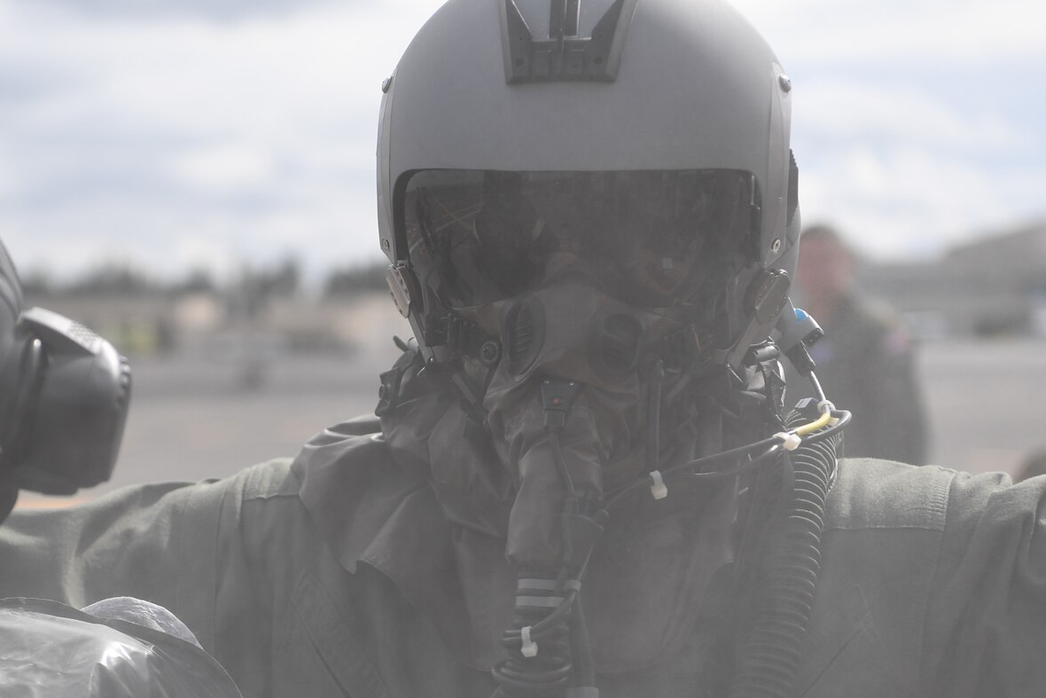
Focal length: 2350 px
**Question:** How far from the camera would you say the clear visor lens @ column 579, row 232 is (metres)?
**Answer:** 1.50 m

